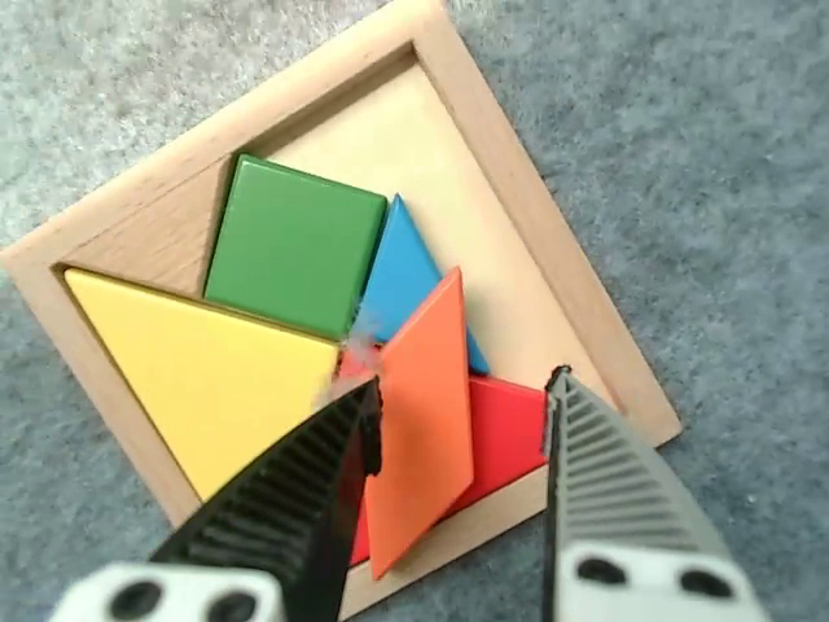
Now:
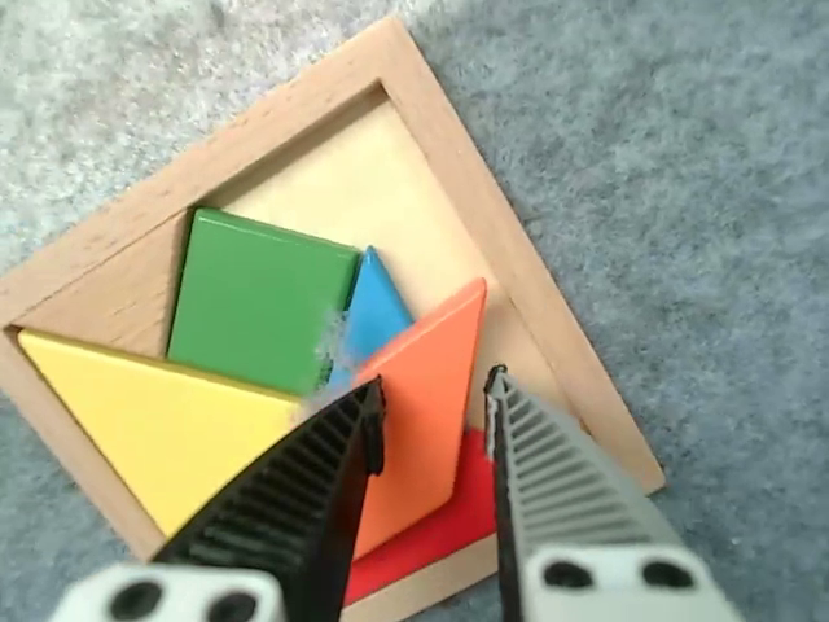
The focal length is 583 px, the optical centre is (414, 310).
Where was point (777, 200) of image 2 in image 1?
[770, 159]
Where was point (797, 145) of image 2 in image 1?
[784, 111]
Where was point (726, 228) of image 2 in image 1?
[724, 185]
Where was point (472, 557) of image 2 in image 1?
[491, 506]
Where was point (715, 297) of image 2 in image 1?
[718, 249]
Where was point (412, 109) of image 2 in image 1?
[441, 67]
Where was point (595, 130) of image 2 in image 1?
[602, 94]
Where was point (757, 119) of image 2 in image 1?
[747, 88]
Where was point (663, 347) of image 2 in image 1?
[672, 299]
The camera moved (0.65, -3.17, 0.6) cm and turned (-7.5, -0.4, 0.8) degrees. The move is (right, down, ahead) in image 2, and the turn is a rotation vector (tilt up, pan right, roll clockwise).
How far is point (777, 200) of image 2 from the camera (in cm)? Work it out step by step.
In image 1: (770, 159)
Lens distortion: small
Corrected for the turn = (770, 159) rotated by (7.5, 0.4, -0.8) degrees = (789, 68)
Parallax in y = 68 − 200 = -132 px
Pixels from centre = 68 − 310 = -242 px
Depth = (focal length × move down − pixels from centre × move ahead) ÷ parallax = (583 × (-3.17) − (-242) × 0.6) ÷ (-132) = (-1848.11 − (-145.2)) ÷ (-132) = -1702.91 ÷ (-132) = 12.9 cm
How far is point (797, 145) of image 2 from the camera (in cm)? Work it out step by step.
In image 1: (784, 111)
Lens distortion: small
Corrected for the turn = (784, 111) rotated by (7.5, 0.4, -0.8) degrees = (807, 14)
Parallax in y = 14 − 145 = -131 px
Pixels from centre = 14 − 310 = -296 px
Depth = (focal length × move down − pixels from centre × move ahead) ÷ parallax = (583 × (-3.17) − (-296) × 0.6) ÷ (-131) = (-1848.11 − (-177.6)) ÷ (-131) = -1670.51 ÷ (-131) = 12.8 cm
